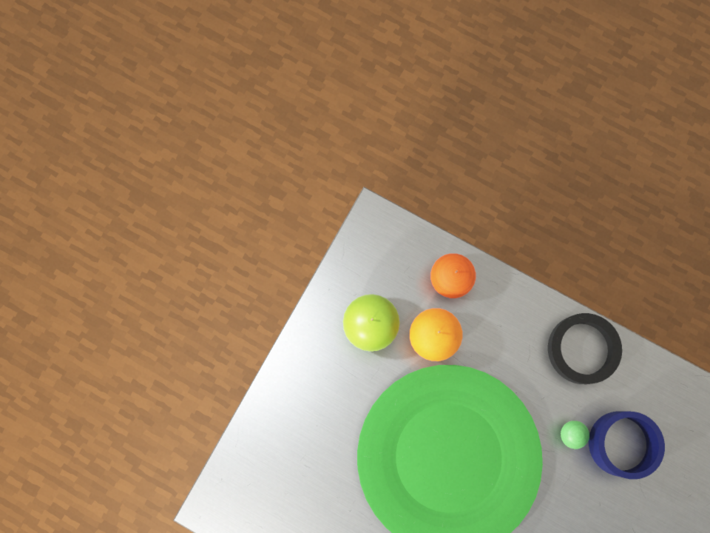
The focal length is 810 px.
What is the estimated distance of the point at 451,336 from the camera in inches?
44.77

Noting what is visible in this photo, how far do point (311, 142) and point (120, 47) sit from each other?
21.72 inches

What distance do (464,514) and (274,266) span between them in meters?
0.96

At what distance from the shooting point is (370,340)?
44.68 inches

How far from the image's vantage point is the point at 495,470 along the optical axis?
1166 millimetres

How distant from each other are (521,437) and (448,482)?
0.12m

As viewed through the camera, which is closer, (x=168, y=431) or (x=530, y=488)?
(x=530, y=488)

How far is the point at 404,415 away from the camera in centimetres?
117.6

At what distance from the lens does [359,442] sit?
1.16 meters

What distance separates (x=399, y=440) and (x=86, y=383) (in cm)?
102.7

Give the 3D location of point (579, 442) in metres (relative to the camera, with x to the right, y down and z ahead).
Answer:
(0.317, 0.248, 1.141)

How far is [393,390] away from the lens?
1.18m

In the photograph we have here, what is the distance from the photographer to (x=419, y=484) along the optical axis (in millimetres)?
1162

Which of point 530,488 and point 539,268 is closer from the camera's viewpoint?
point 530,488

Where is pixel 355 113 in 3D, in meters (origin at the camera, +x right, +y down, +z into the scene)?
(0.001, -0.386, 2.043)

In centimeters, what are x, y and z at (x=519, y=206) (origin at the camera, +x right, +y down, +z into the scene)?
(40.8, -14.9, 200.4)

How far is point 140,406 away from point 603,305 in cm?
113.6

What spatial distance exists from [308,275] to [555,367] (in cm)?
89.4

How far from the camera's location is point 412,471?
1165 millimetres

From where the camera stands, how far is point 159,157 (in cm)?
202.0
